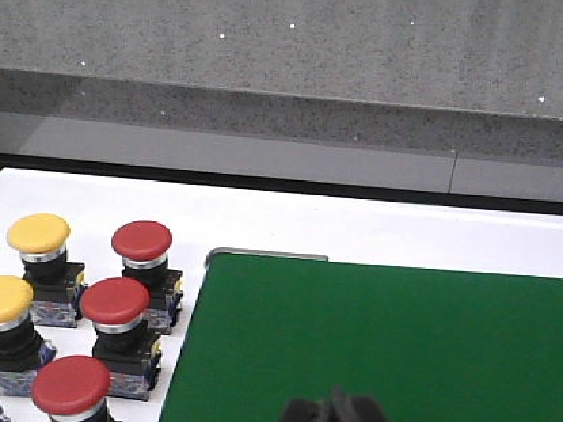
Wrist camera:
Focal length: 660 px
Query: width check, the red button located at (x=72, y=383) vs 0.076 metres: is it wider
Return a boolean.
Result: False
